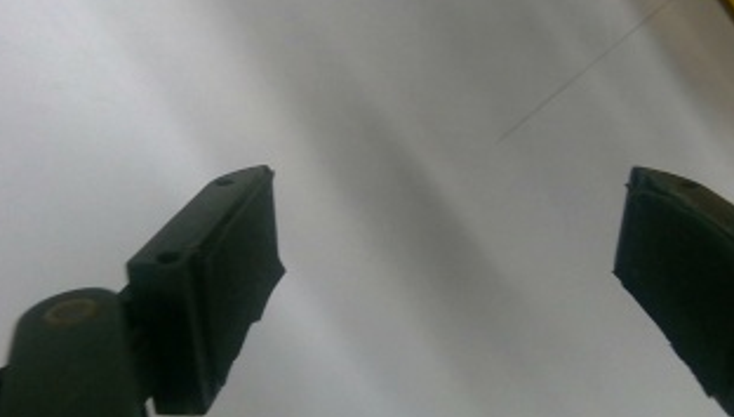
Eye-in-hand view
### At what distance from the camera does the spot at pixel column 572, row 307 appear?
It's about 18.9 centimeters away.

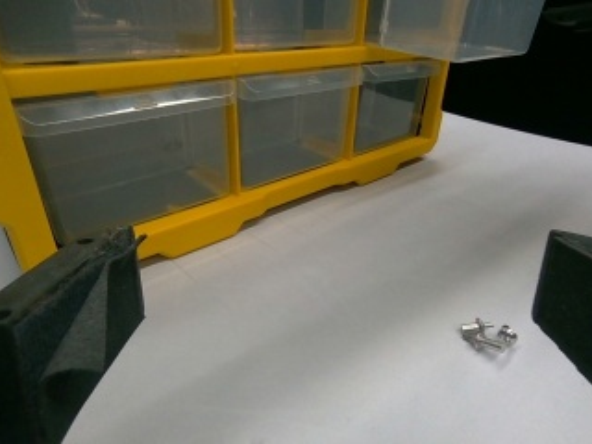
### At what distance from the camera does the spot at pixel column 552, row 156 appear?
It's about 47.0 centimeters away.

